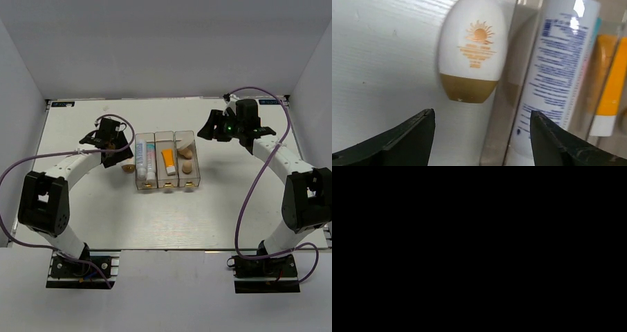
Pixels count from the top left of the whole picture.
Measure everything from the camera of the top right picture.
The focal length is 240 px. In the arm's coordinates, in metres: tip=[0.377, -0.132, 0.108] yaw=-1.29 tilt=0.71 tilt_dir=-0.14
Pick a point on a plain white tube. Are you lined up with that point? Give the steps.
Plain white tube: at (556, 56)
Going straight down, the gripper lands at: (458, 88)
Error right in the picture ≈ 0.064 m
Error up in the picture ≈ 0.033 m
Picture right, in the arm's axes = (cos(yaw), sin(yaw)) = (cos(-1.29), sin(-1.29)) = (0.277, -0.961)
Picture up, in the arm's axes = (-sin(yaw), cos(yaw)) = (0.961, 0.277)
Move = error right * picture right + error up * picture up = 0.064 * (0.277, -0.961) + 0.033 * (0.961, 0.277) = (0.049, -0.052) m
Goal = tip + move = (0.377, -0.132) + (0.049, -0.052) = (0.426, -0.184) m
Distance to move = sqrt(0.049^2 + (-0.052)^2) = 0.071 m
Lined up (within 0.02 m)? 0.071 >= 0.02, so no
